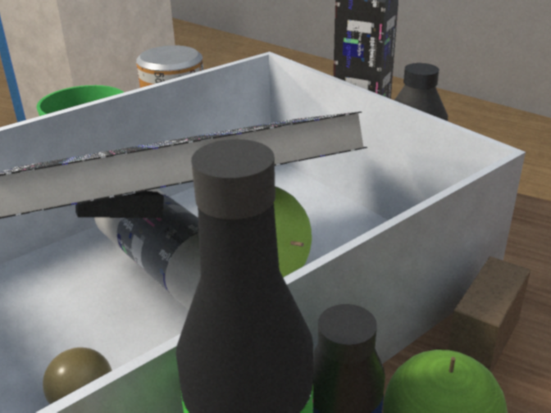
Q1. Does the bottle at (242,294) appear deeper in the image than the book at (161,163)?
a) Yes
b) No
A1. b

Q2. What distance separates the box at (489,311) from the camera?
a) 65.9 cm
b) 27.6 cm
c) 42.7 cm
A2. c

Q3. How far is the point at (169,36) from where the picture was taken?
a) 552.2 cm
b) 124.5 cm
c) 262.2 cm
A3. c

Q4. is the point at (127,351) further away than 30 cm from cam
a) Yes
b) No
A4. a

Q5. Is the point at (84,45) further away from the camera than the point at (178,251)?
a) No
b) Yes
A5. b

